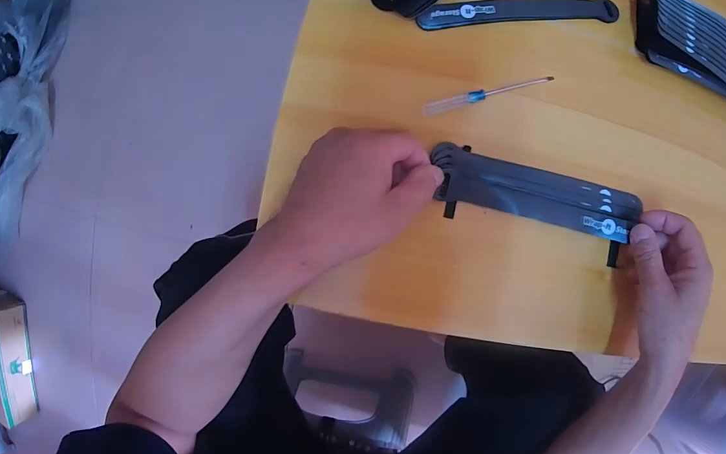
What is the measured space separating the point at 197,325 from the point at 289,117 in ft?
0.597

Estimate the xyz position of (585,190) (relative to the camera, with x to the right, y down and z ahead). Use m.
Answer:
(0.191, -0.033, 0.305)

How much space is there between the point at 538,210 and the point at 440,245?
3.46 inches

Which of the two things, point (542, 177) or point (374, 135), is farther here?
point (542, 177)

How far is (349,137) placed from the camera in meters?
0.254

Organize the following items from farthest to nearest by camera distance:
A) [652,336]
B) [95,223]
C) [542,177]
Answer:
[95,223]
[542,177]
[652,336]

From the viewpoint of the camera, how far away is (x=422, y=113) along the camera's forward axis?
313mm

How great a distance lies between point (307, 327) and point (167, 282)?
51.2 cm

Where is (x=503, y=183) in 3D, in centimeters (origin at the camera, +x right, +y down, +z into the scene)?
(11.5, -3.6, 31.3)

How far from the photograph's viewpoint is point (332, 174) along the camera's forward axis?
24.5 centimetres

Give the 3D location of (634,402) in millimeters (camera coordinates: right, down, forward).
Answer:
(216, 141, 243)

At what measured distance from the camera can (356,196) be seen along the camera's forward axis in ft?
0.799

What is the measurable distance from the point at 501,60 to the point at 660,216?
0.191 m

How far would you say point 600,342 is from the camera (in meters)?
0.311

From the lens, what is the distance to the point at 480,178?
12.39 inches

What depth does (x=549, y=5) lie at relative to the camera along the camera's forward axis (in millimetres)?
297

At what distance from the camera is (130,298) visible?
0.876m

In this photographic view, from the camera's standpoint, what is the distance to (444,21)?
12.06 inches

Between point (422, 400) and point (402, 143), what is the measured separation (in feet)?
2.152

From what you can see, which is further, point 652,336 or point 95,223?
point 95,223

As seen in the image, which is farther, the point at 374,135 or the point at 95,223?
the point at 95,223

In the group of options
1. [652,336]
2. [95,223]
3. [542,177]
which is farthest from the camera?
[95,223]

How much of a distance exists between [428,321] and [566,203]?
6.23 inches
